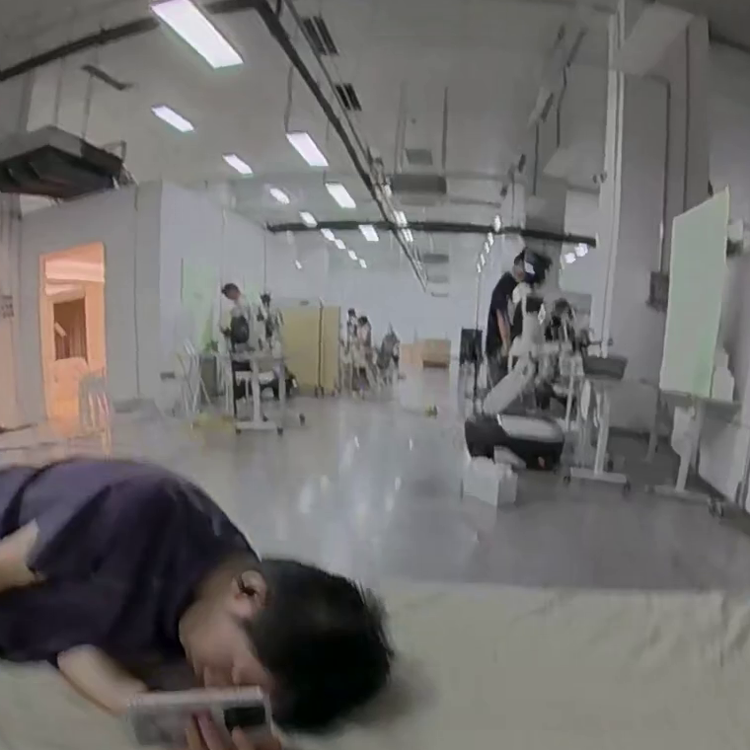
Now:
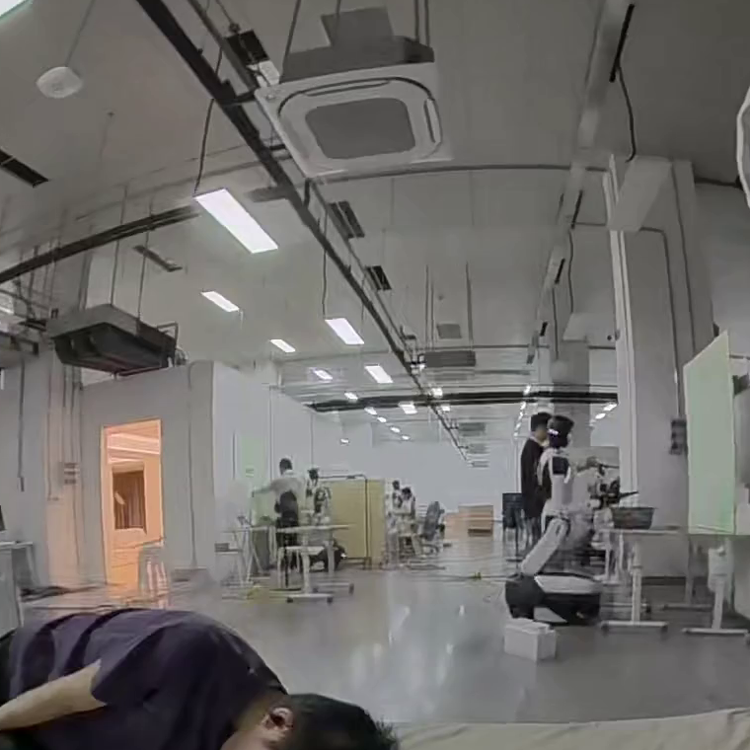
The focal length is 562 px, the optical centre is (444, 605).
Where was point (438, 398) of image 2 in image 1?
[402, 225]
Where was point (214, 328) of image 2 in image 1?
[165, 146]
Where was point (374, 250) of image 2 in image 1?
[346, 67]
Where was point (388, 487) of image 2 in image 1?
[343, 315]
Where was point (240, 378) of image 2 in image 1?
[191, 198]
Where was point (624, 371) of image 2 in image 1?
[607, 217]
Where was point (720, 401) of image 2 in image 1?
[712, 266]
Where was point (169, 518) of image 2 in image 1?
[111, 347]
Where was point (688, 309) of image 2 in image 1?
[684, 165]
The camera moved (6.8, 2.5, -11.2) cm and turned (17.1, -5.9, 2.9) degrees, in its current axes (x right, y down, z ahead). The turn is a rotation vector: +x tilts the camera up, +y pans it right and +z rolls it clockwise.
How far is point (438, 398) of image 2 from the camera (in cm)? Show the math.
Match in image 1: (402, 225)
Lens distortion: too large to triangulate
Estimated depth ≈ 712.4 cm
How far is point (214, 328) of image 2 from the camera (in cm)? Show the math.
Match in image 1: (165, 146)
Lens distortion: too large to triangulate
Estimated depth ≈ 692.3 cm
